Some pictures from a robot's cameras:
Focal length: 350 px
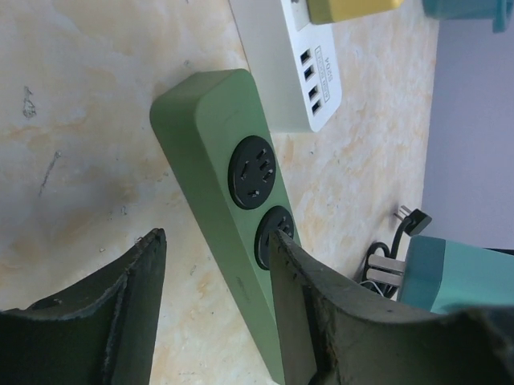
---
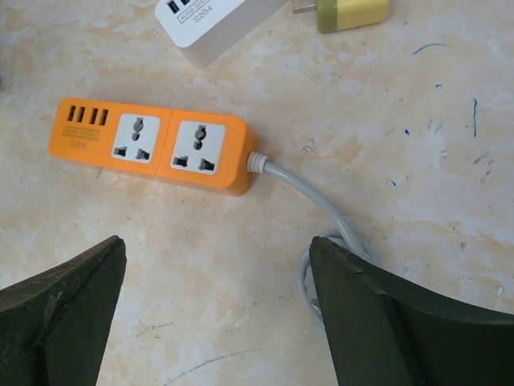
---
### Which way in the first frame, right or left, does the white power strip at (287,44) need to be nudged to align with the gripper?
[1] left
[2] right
1

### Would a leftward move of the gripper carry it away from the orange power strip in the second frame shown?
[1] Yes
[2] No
2

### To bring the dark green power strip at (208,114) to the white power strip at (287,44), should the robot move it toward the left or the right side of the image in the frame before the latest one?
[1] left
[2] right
2

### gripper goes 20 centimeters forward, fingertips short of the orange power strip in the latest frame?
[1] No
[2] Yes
1

